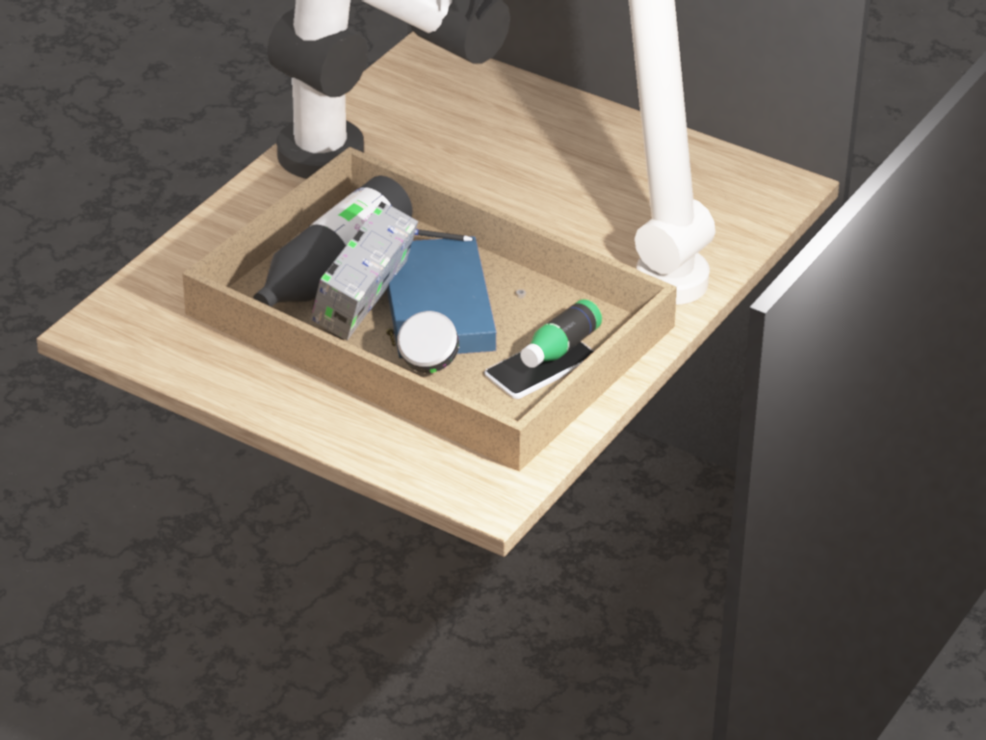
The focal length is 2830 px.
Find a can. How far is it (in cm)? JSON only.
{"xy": [428, 342], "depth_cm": 403.1}
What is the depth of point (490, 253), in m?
4.295
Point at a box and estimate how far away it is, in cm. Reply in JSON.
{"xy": [445, 291], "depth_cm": 416.2}
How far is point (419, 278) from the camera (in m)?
4.185
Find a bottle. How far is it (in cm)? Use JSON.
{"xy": [326, 242], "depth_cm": 417.4}
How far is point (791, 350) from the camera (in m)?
3.433
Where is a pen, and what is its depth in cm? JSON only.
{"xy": [442, 235], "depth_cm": 425.1}
